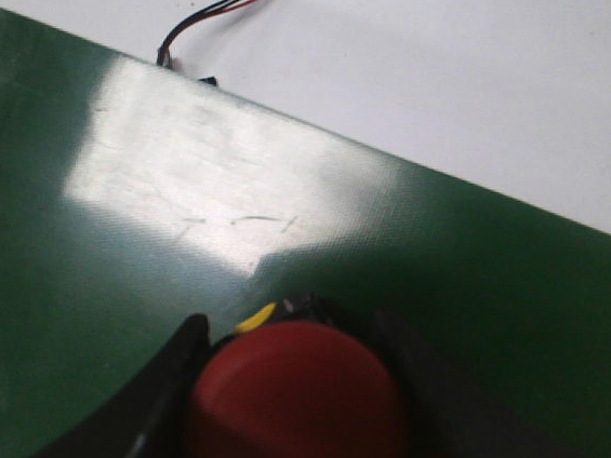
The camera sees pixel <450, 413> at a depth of 3 inches.
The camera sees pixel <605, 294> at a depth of 6 inches.
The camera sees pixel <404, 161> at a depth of 7 inches.
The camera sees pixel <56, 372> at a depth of 6 inches.
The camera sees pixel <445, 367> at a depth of 4 inches.
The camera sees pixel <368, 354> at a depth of 4 inches.
